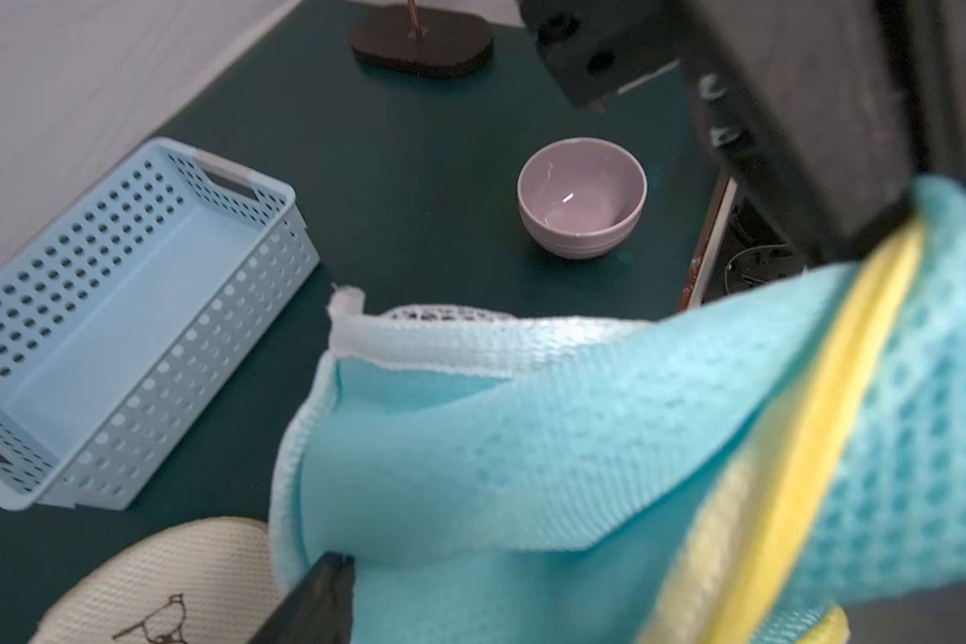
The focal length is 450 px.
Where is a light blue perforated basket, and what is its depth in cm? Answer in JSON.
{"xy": [58, 387], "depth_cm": 43.0}
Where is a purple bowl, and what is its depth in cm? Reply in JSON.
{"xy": [583, 184], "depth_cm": 44.4}
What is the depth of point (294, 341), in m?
0.431
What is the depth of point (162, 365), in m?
0.348
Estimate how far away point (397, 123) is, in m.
0.570
